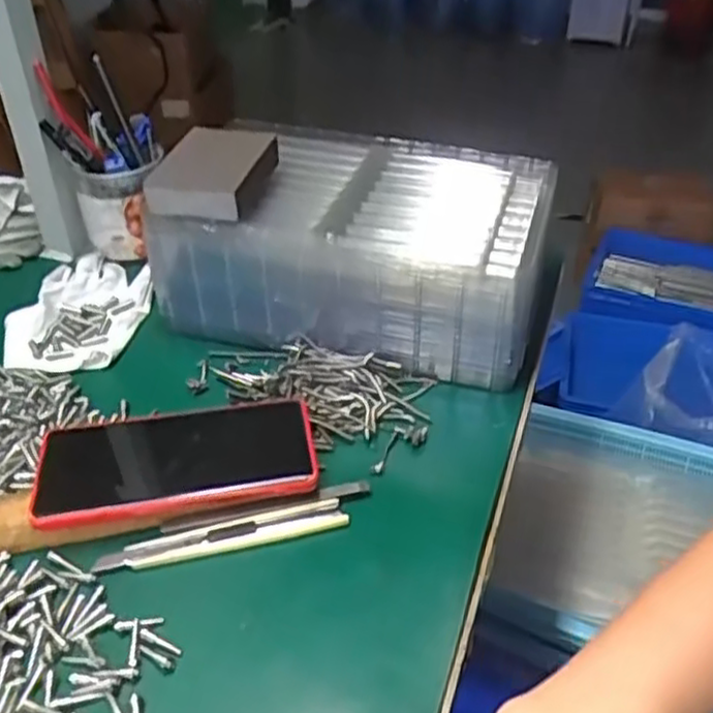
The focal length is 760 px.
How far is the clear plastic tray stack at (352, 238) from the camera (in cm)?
59.7
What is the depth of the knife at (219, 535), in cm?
44.0
